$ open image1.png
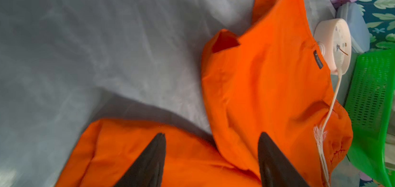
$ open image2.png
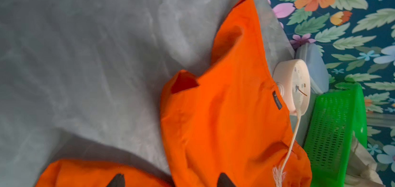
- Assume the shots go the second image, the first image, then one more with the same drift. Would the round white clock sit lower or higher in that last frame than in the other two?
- higher
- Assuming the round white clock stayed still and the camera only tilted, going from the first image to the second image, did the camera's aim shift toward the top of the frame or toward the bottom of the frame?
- toward the top of the frame
